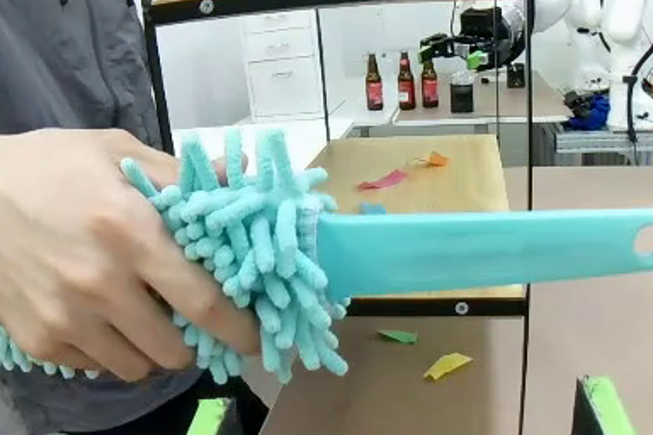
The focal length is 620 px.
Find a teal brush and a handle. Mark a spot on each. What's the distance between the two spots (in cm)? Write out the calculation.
Teal brush: at (284, 259), depth ≈ 18.5 cm
Handle: at (371, 255), depth ≈ 20.0 cm
Gap in the image plane ≈ 2.6 cm
Depth gap = 20.0 - 18.5 = 1.5 cm
Distance = √(gap in the image plane² + depth gap²) = √(2.6² + 1.5²) = 3.0 cm
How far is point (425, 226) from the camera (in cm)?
19.8
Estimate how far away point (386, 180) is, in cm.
56.3
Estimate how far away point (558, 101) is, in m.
2.392
